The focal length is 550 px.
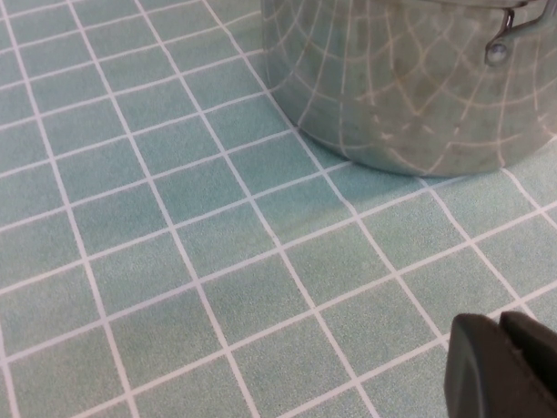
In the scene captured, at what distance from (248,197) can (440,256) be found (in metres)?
0.112

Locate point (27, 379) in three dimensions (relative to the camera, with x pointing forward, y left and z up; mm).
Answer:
(253, 115, -78)

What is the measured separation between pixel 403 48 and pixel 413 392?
0.158 metres

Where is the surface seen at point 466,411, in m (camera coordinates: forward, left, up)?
(0.098, -0.033, -0.036)

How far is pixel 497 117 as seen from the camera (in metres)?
0.288

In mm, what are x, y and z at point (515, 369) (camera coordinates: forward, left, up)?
(85, -36, -25)

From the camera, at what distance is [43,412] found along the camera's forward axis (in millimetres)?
244

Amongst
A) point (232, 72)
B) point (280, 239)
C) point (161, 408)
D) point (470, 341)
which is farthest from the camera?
point (232, 72)

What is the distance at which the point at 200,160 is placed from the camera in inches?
13.18

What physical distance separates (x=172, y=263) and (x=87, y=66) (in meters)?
0.176

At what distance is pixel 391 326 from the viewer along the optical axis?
10.72 inches

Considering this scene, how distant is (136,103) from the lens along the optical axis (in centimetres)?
36.4

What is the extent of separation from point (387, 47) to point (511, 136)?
0.315 ft

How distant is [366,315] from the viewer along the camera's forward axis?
276mm

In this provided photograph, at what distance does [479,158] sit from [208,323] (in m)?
0.176

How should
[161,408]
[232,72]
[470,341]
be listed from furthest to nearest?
[232,72] → [161,408] → [470,341]

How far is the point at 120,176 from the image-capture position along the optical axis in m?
0.326

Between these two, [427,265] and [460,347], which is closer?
[460,347]

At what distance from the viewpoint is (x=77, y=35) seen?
405 mm

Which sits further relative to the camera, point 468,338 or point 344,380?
point 344,380

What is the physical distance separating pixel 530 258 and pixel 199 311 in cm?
17.8

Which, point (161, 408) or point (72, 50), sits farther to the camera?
point (72, 50)

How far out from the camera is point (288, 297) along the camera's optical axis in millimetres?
281
